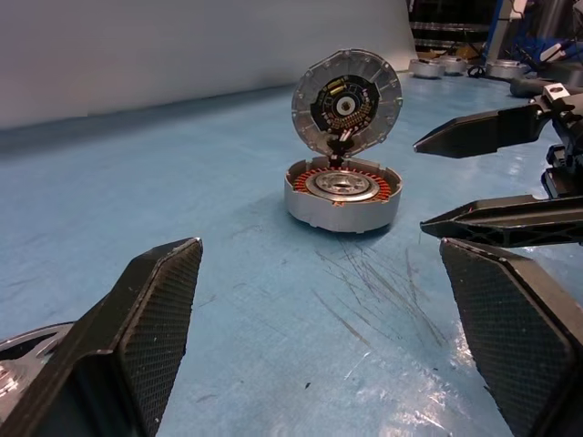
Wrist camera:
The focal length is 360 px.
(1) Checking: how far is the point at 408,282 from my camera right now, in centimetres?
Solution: About 23.9 cm.
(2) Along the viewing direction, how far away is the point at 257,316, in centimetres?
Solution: About 21.0 cm.
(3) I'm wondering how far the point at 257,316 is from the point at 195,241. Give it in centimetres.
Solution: About 12.0 cm.
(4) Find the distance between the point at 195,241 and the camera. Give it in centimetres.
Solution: About 10.0 cm.
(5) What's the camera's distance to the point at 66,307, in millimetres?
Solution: About 217 mm.
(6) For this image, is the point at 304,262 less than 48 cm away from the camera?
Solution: Yes.
